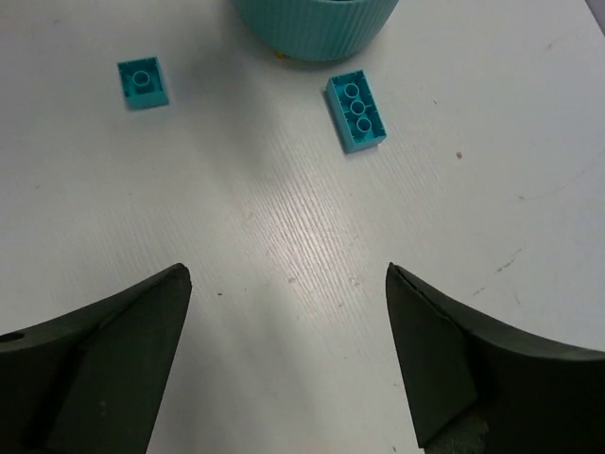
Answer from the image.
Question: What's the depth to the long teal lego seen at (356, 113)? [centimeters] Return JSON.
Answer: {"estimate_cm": 33.0}

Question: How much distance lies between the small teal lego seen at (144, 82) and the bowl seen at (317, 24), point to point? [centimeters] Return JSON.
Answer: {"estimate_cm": 15.2}

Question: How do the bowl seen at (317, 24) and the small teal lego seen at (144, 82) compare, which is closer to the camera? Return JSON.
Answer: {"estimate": "bowl"}

